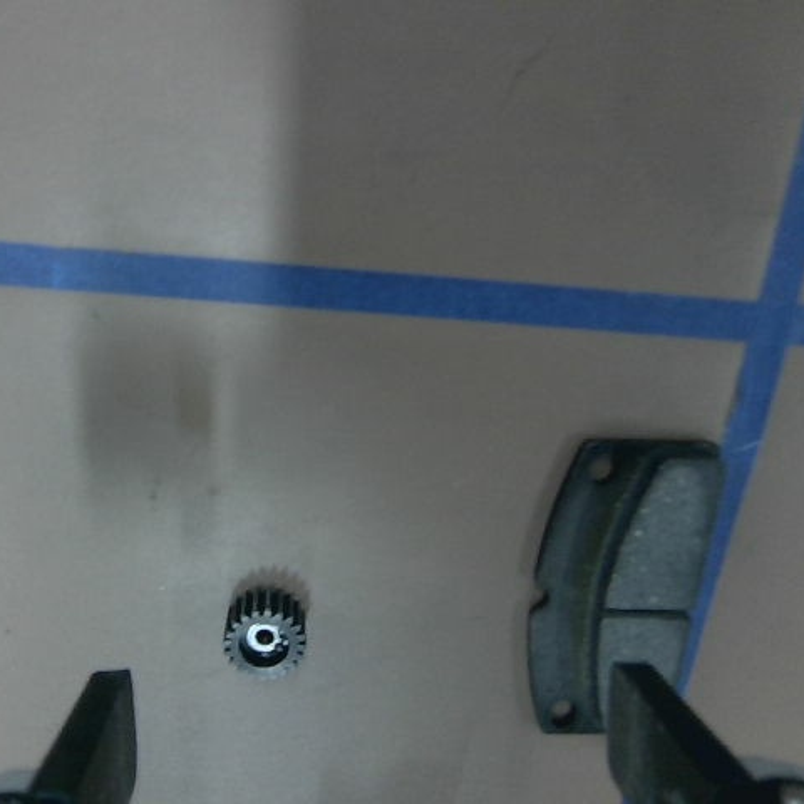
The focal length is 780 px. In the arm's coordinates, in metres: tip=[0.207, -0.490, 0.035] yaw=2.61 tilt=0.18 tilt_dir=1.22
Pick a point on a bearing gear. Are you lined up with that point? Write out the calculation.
Bearing gear: pixel (265, 618)
Going straight down, the gripper lands at: (347, 567)
Error right in the picture: about -0.023 m
Error up in the picture: about -0.009 m
Picture right, in the arm's axes = (cos(yaw), sin(yaw)) = (cos(2.61), sin(2.61)) = (-0.862, 0.507)
Picture up, in the arm's axes = (-sin(yaw), cos(yaw)) = (-0.507, -0.862)
Move = error right * picture right + error up * picture up = -0.023 * (-0.862, 0.507) + (-0.009) * (-0.507, -0.862) = (0.024, -0.004) m
Goal = tip + move = (0.207, -0.490) + (0.024, -0.004) = (0.231, -0.494) m
Length of the move = sqrt(0.024^2 + (-0.004)^2) = 0.024 m
Lined up (within 0.02 m)? 0.024 >= 0.02, so no
